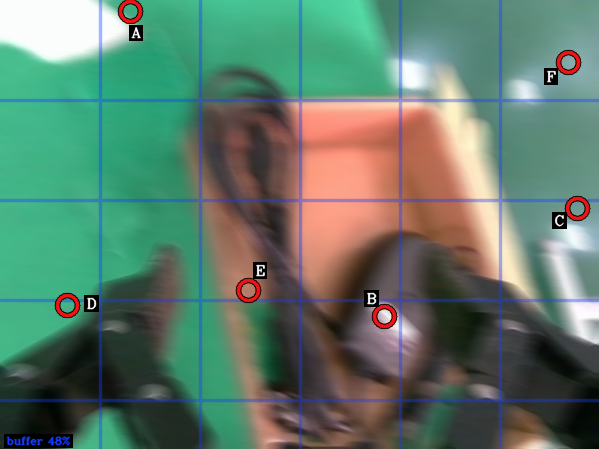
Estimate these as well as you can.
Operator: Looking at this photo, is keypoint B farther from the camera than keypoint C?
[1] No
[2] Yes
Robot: [1] No
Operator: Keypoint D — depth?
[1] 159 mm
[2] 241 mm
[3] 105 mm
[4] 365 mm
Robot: [2] 241 mm
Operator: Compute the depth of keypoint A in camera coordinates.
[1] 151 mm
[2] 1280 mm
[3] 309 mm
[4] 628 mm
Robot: [3] 309 mm
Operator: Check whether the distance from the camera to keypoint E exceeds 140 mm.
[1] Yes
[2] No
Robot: [1] Yes
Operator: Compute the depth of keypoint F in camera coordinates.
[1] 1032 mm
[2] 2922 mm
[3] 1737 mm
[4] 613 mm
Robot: [3] 1737 mm
